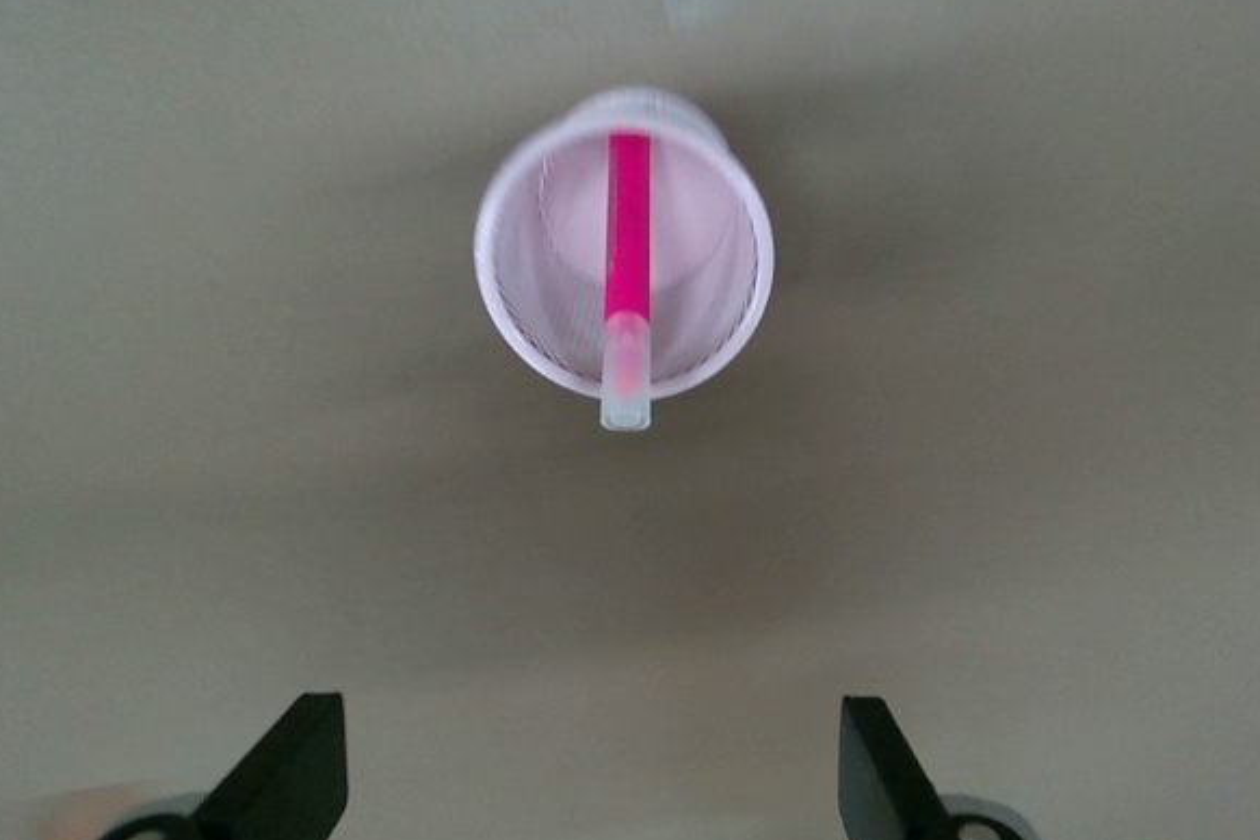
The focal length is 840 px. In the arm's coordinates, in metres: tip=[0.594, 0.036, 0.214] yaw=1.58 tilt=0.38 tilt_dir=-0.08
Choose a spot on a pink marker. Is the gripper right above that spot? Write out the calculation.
Pink marker: pixel (626, 392)
Where the gripper would land: (627, 433)
Gap right in the picture ≈ 0.000 m
Gap up in the picture ≈ 0.013 m
Picture right, in the arm's axes = (cos(yaw), sin(yaw)) = (cos(1.58), sin(1.58)) = (-0.009, 1.000)
Picture up, in the arm's axes = (-sin(yaw), cos(yaw)) = (-1.000, -0.009)
Move = gap right * picture right + gap up * picture up = 0.000 * (-0.009, 1.000) + 0.013 * (-1.000, -0.009) = (-0.013, 0.000) m
Goal = tip + move = (0.594, 0.036) + (-0.013, 0.000) = (0.581, 0.036) m
Length of the move = sqrt((-0.013)^2 + 0.000^2) = 0.013 m
Lined up (within 0.02 m)? 0.013 < 0.02, so yes
